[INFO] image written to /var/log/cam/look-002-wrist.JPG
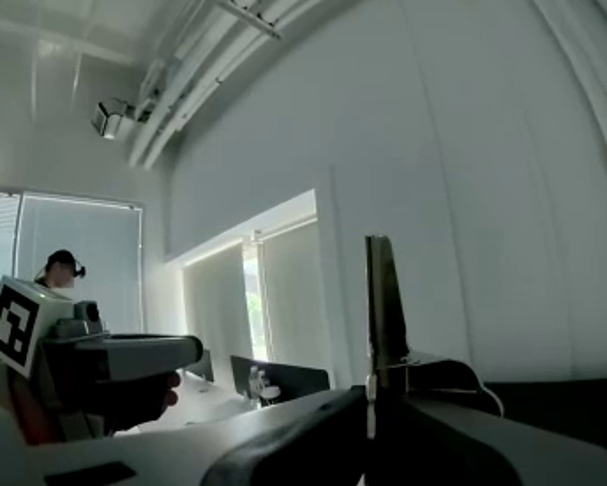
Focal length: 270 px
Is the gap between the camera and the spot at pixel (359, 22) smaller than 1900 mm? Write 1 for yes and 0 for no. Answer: 1
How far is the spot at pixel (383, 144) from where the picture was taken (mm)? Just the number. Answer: 951
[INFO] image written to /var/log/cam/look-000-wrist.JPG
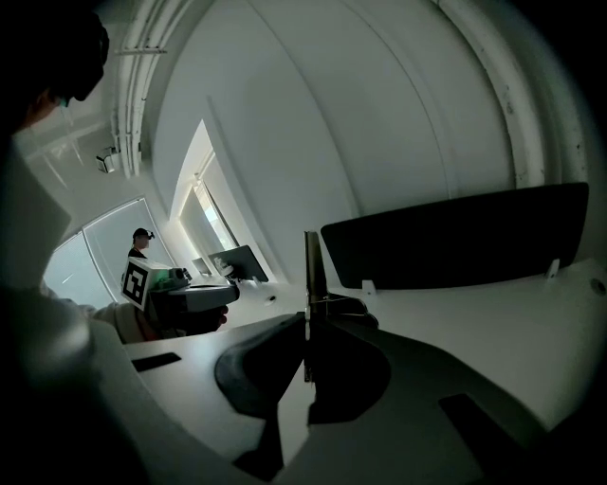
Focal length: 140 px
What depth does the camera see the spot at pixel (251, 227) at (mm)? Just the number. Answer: 704
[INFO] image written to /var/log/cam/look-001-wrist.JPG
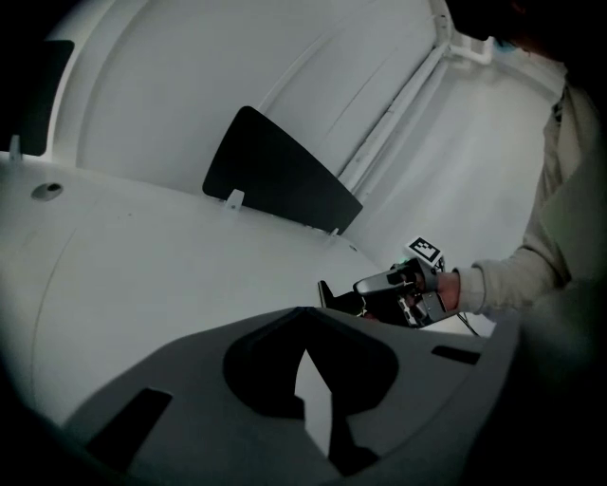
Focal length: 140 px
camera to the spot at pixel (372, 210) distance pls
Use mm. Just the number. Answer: 1039
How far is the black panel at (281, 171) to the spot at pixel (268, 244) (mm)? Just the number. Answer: 218
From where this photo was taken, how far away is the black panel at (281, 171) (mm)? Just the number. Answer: 392
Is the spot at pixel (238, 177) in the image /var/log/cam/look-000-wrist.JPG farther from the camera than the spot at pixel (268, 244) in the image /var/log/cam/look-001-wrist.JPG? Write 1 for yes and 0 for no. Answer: 1
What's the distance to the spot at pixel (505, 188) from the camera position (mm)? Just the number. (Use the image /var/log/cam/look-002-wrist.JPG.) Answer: 628
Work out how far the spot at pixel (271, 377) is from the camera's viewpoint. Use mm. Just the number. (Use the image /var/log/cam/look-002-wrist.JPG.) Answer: 1173
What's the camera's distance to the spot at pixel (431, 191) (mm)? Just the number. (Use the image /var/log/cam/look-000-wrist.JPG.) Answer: 315
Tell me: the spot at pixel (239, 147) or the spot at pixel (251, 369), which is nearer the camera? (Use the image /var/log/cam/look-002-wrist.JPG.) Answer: spot at pixel (251, 369)
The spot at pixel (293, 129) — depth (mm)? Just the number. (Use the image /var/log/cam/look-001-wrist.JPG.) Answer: 433
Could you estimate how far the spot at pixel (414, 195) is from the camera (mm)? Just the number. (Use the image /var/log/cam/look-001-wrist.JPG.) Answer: 861
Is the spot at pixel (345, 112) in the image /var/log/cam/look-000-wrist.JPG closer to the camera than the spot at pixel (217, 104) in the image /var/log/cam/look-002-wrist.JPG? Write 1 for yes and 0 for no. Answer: 1
